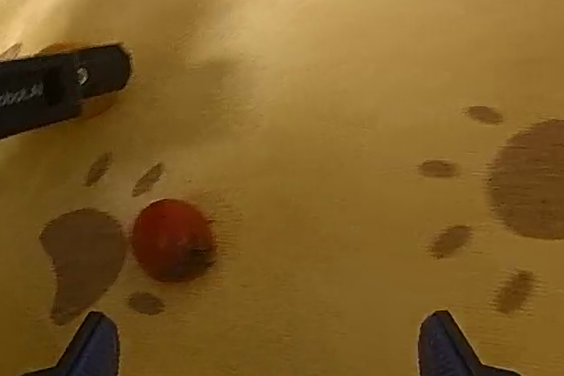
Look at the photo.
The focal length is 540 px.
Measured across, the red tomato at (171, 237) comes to 2.6 centimeters.
